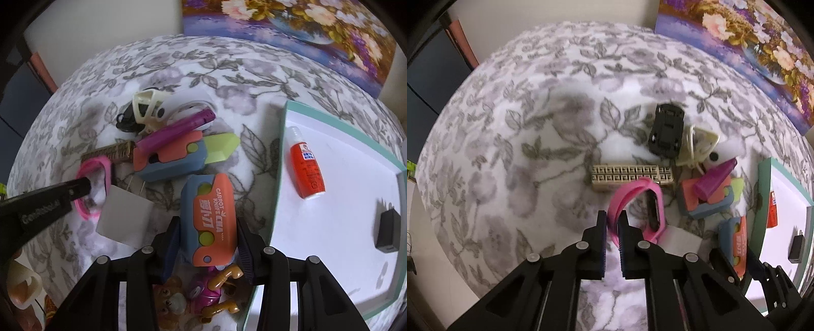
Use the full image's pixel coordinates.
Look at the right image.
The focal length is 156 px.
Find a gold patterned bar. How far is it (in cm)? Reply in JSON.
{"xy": [631, 175], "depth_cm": 14.8}
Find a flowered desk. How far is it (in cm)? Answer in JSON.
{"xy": [514, 142], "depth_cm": 17.7}
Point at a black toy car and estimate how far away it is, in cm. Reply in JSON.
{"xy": [666, 130], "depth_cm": 14.9}
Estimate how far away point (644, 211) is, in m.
0.150
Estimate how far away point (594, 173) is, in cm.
15.1
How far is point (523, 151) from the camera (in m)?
0.173
